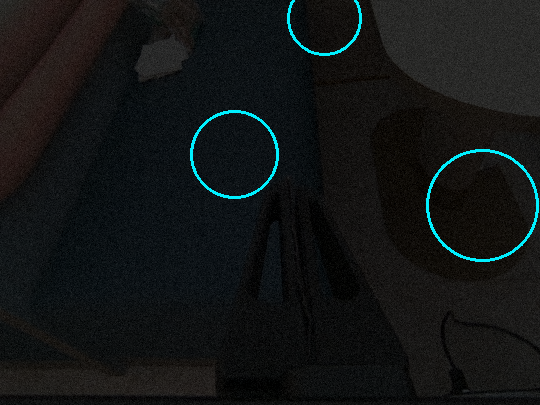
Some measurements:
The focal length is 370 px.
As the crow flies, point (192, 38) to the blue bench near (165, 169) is 52.0 cm.
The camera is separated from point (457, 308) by 98.0 cm.
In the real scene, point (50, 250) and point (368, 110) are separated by 123.9 cm, point to point.
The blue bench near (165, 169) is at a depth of 78.2 cm.
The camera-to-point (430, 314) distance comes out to 98.0 cm.
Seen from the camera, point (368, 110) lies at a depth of 149.5 cm.
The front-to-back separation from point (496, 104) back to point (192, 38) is 74.3 cm.
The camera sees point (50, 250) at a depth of 67.8 cm.
